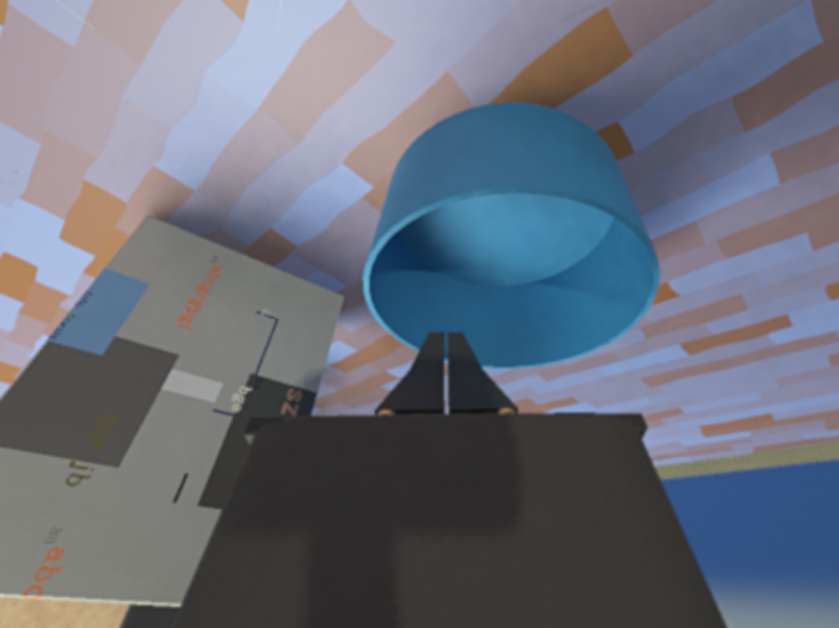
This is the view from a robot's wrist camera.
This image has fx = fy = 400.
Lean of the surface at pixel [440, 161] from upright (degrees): 2
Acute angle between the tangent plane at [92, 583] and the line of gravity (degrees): 0
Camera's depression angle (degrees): 34
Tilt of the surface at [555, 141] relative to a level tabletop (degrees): 88
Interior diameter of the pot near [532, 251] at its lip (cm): 12.5
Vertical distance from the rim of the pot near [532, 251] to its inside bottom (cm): 5.9
